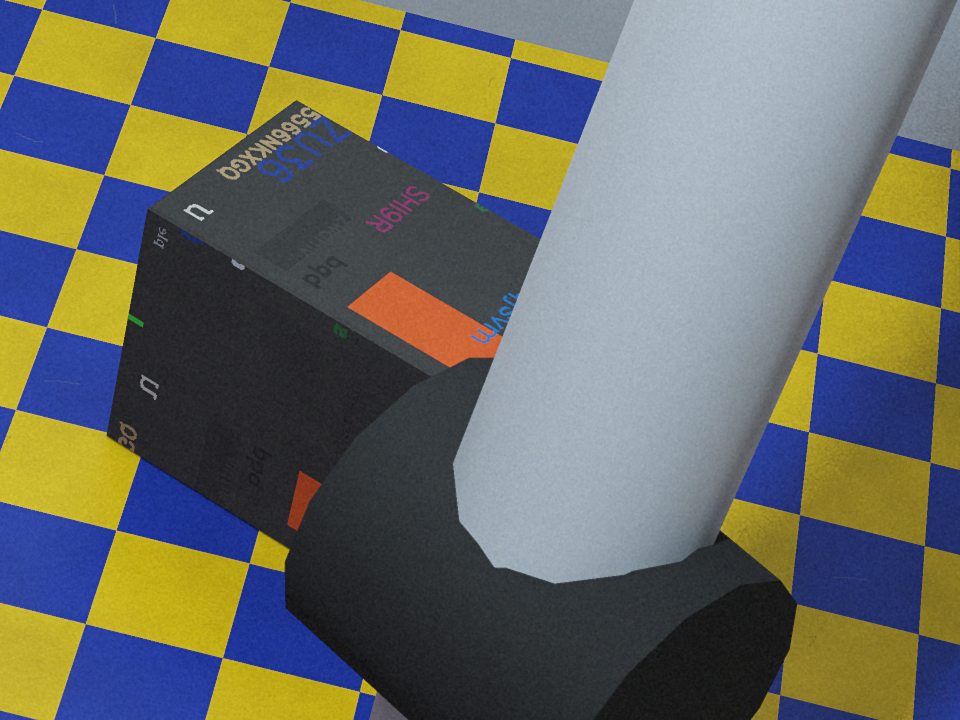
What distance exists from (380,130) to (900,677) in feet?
0.81

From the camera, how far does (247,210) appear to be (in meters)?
0.92

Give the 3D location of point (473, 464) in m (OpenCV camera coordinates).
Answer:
(-0.001, 0.020, 0.673)

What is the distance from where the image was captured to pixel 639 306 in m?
0.64

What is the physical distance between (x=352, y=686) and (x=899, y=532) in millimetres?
176

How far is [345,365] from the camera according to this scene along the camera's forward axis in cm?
89.9

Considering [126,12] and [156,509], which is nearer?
[156,509]

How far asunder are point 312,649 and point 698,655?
25.8 cm

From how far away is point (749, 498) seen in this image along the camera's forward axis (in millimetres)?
996

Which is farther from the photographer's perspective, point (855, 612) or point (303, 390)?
point (855, 612)

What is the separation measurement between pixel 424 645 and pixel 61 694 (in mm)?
233

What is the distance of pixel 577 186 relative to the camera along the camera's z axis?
64.1 centimetres

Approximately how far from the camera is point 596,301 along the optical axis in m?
0.64

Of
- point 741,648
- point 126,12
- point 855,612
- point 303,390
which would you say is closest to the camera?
point 741,648

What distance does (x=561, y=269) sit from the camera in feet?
2.11

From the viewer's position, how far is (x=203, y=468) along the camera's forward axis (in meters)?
0.95

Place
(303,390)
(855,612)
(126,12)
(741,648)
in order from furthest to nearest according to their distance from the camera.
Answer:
(126,12) → (855,612) → (303,390) → (741,648)

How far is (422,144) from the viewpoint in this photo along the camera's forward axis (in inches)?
42.79

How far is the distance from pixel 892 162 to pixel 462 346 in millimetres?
277

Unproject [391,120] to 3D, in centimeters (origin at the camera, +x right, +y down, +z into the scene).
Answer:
(-2.7, -7.3, 109.3)

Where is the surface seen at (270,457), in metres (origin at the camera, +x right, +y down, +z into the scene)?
(-0.054, 0.025, 0.930)

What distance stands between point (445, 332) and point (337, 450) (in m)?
0.04

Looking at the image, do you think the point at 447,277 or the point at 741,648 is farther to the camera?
the point at 447,277
